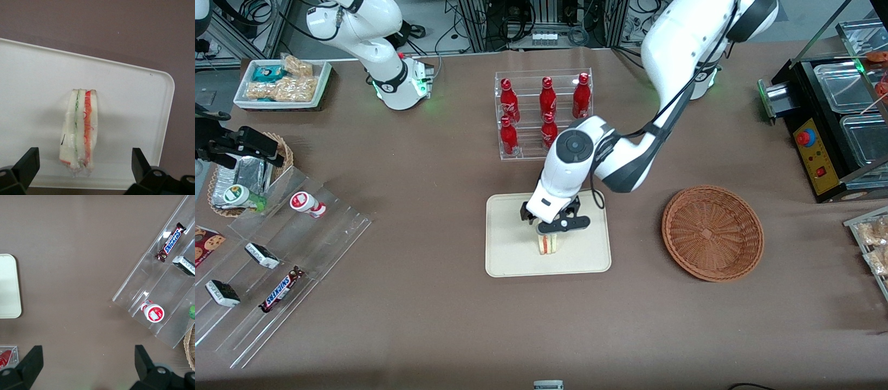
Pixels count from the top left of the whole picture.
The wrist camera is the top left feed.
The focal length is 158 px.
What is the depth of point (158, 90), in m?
0.336
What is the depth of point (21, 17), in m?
0.275
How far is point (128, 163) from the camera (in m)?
0.342
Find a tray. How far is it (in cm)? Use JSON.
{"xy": [16, 81], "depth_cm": 28.1}
